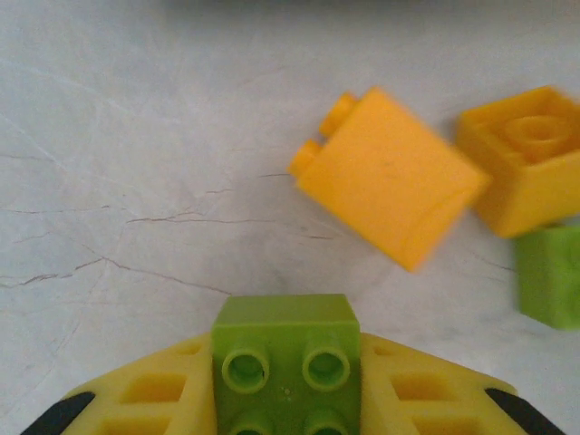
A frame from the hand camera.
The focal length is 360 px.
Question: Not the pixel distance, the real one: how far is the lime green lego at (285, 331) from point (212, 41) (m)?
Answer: 0.095 m

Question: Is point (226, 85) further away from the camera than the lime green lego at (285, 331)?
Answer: Yes.

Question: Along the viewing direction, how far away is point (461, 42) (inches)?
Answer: Looks like 4.7 in.

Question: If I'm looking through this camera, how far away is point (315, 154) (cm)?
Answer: Estimated at 9.0 cm.

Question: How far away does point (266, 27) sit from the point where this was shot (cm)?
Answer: Roughly 11.6 cm.

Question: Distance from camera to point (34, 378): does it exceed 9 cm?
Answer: Yes.

